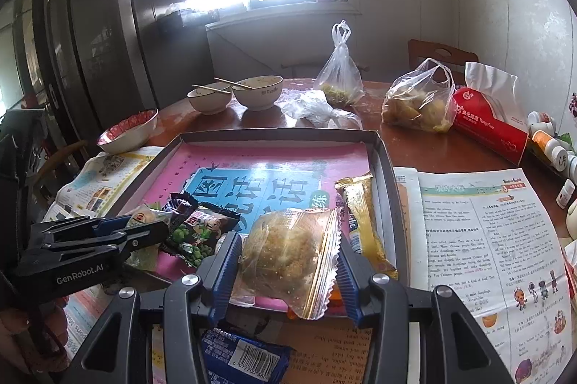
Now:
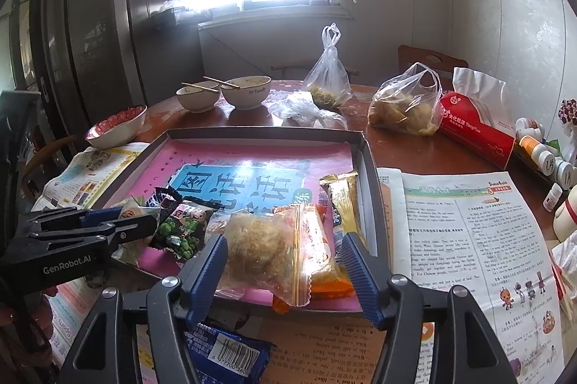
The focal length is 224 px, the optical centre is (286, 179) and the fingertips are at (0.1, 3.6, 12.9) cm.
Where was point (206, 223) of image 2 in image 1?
[220, 231]
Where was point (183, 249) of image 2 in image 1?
[194, 257]
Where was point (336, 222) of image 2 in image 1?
[352, 227]
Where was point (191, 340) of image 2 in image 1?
[211, 347]
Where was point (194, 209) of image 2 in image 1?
[208, 216]
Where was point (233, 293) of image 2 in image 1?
[246, 300]
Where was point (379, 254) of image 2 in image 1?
[397, 256]
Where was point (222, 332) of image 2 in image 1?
[242, 338]
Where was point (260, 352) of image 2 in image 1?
[280, 357]
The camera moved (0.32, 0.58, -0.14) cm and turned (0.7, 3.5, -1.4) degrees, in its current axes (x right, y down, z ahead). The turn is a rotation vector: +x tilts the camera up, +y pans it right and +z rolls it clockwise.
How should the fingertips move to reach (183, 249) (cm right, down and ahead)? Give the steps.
In image 1: (194, 257)
Lens distortion: too large to triangulate
Estimated depth: about 16.2 cm
Right of the camera: about -8.4 cm
Down from the camera: about 5.7 cm
Offset = (right, down, depth) - fingertips = (-8.4, 5.7, 16.2) - (0.1, 3.6, 12.9) = (-8.5, 2.1, 3.3) cm
Between the fingers? no
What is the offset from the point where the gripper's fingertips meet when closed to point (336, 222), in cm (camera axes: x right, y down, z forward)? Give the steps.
In image 1: (352, 227)
Lens distortion: small
Without the rotation = (352, 227) rotated by (-0.7, -3.5, 1.4) degrees = (336, 231)
Parallax in y = 231 - 222 = 9 px, too small to triangulate
Estimated depth: about 16.9 cm
Right of the camera: about 4.0 cm
Down from the camera: about 3.4 cm
Offset = (right, down, depth) - fingertips = (4.0, 3.4, 16.9) - (0.1, 3.6, 12.9) = (3.9, -0.2, 4.0) cm
Between the fingers? no
